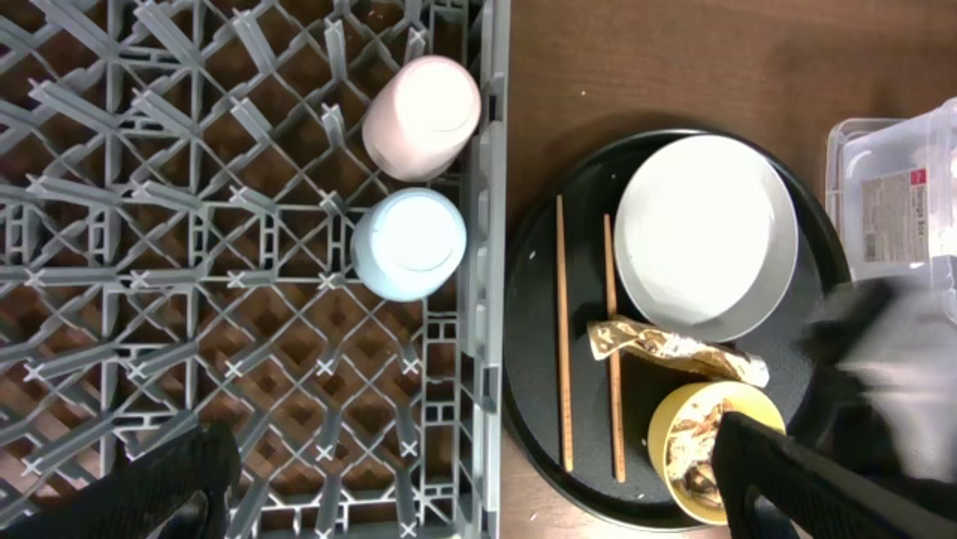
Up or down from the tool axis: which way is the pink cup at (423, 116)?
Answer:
up
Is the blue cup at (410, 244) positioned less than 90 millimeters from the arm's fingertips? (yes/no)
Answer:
no
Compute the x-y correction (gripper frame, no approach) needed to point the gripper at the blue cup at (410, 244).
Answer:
3.9 centimeters left, 3.8 centimeters down
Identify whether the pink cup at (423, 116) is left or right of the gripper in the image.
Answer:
left
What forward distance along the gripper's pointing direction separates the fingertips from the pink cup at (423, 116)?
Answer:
approximately 24.0 centimeters
